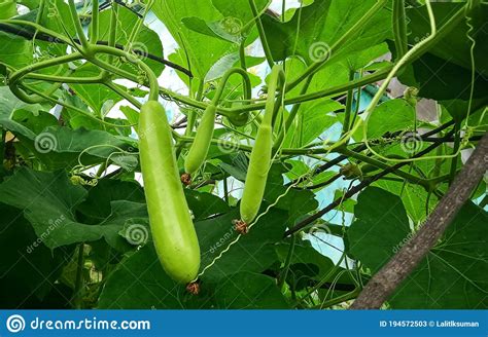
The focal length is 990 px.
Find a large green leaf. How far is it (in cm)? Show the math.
Pixel: (249, 293)
Opposite edges: (215, 291), (283, 296)
Size in the image = √((283 − 215)² + (296 − 291)²) = 68 px
Physical size ≈ 14.4 cm
Depth = focal length × physical size ÷ size in the image = 990 × 14.4 ÷ 68 = 209.6 cm
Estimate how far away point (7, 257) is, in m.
2.33
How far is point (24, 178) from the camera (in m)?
2.22
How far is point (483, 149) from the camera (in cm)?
173.8
